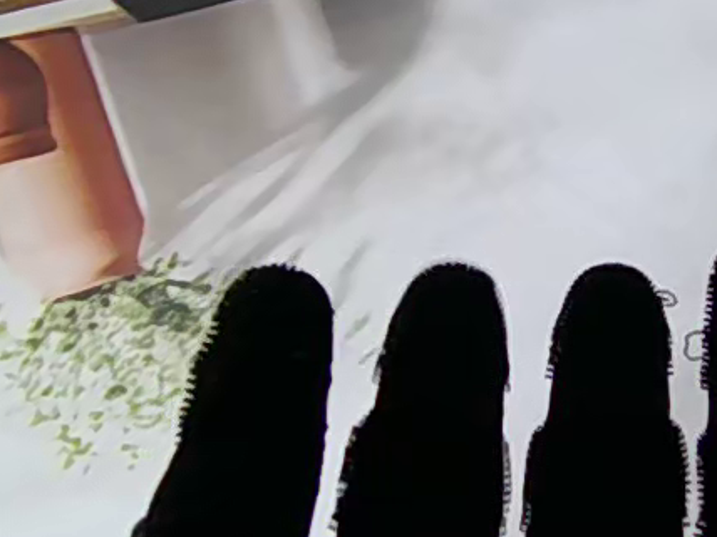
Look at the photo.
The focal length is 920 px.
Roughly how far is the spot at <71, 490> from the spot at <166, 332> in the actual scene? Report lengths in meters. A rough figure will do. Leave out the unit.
0.11
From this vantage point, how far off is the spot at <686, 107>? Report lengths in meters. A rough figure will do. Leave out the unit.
0.63
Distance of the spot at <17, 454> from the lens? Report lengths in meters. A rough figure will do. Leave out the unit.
0.64
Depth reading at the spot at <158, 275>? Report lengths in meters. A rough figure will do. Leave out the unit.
0.64
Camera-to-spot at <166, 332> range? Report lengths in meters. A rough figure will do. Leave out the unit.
0.64
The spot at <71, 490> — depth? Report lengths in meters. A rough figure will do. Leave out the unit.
0.64
